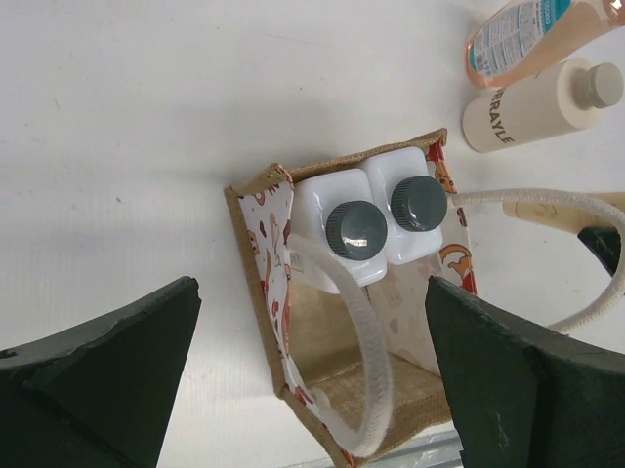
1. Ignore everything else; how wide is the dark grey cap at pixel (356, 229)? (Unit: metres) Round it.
around 0.04 m
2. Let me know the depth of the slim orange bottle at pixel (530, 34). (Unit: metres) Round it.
around 0.39 m
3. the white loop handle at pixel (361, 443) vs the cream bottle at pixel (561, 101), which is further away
the cream bottle
